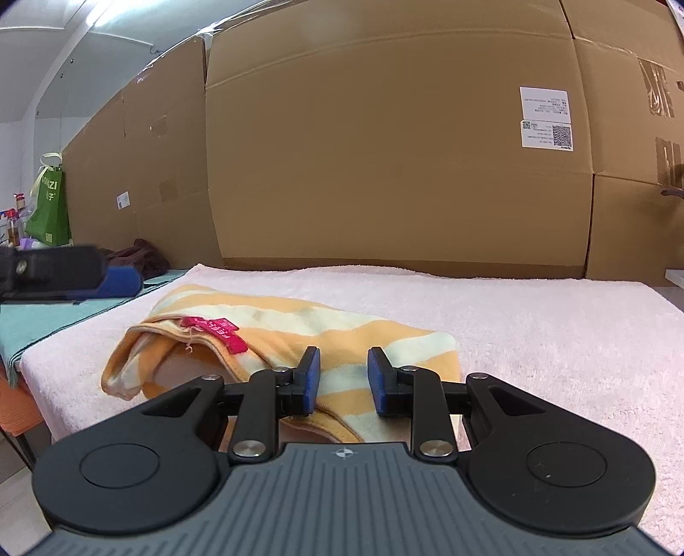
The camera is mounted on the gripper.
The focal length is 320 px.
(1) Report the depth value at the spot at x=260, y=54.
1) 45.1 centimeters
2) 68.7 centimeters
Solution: 1)
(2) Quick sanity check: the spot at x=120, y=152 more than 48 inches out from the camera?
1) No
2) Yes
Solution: 1)
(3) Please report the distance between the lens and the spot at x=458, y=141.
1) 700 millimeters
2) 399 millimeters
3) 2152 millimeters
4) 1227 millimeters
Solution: 2)
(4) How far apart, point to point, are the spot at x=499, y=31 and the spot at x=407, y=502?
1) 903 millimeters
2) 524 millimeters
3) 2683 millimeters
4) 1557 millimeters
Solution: 2)
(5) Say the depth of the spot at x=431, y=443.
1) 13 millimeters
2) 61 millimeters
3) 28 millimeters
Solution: 2)
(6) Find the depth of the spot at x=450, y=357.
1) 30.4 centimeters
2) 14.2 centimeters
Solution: 2)
